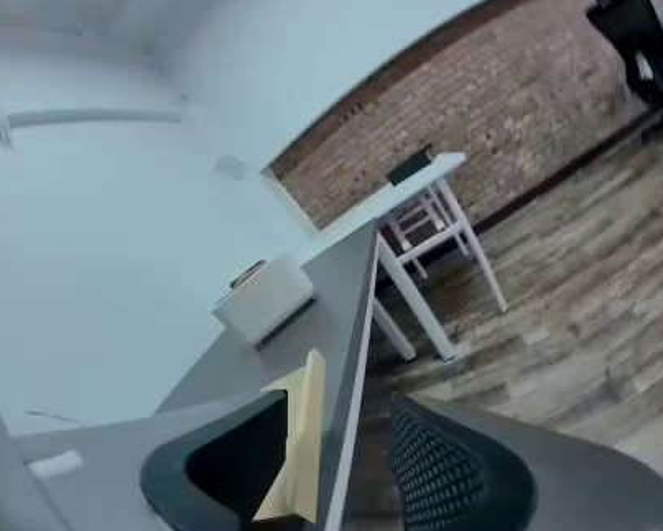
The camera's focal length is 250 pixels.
The range from the camera to the point at (x=194, y=221) is 119 centimeters.
The distance between the lens and the point at (x=456, y=120) is 140 centimeters.
The distance from the camera to the point at (x=209, y=288) comes out to 106 centimeters.
Judging by eye, the point at (x=389, y=166) is 164 centimeters from the camera.
The range from the camera to the point at (x=249, y=76) is 145 centimeters.
The point at (x=292, y=107) lies at roughly 151 centimeters from the camera.
